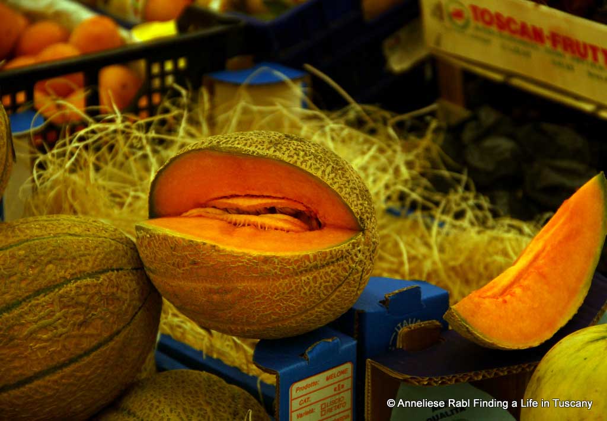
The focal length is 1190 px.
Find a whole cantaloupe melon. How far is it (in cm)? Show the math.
Position in the image: (259, 235)
Edges: (137, 224), (376, 244)
Apparent span = sqrt((376 - 137)**2 + (244 - 224)**2) = 240 px
Real span ~ 16.5 cm
Distance = focal length * real span / apparent span = 1190 * 16.5 / 240 = 81.8 cm
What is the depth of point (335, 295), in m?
0.816
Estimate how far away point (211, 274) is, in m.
0.798
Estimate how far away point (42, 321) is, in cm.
80.2
